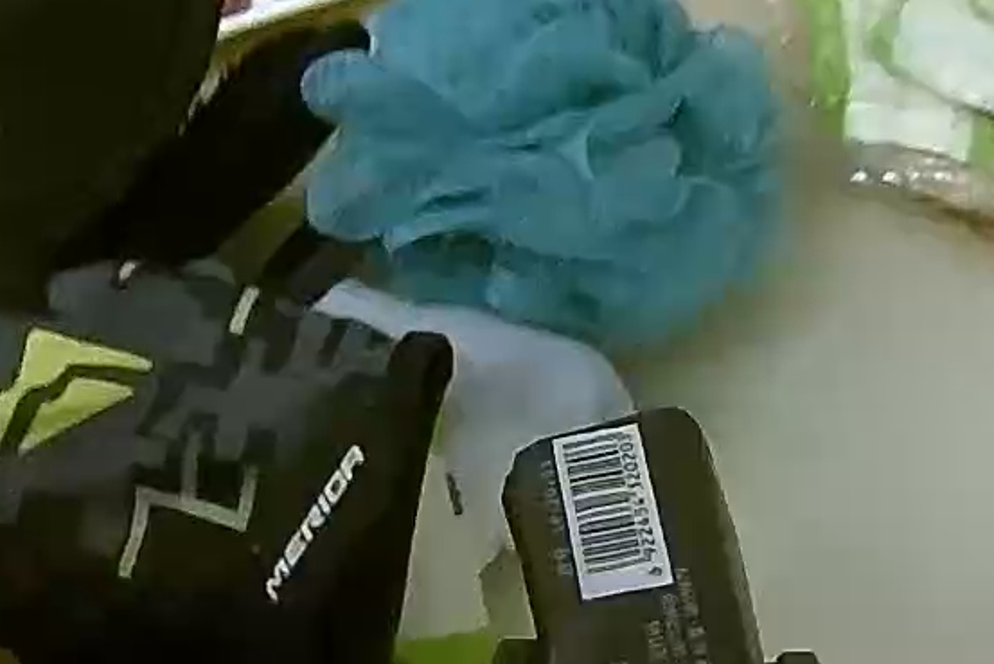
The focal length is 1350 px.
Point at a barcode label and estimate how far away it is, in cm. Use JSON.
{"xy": [615, 519], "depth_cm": 12.4}
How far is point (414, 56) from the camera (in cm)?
33.0
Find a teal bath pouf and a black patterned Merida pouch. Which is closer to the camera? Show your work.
Teal bath pouf: at (554, 135), depth ≈ 32.1 cm
Black patterned Merida pouch: at (123, 477), depth ≈ 27.7 cm
Compare the depths: 27.7 < 32.1
Answer: black patterned Merida pouch
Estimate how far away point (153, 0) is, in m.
0.321
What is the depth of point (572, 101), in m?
0.327
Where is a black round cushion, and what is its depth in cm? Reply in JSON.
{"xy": [60, 36], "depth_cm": 32.4}
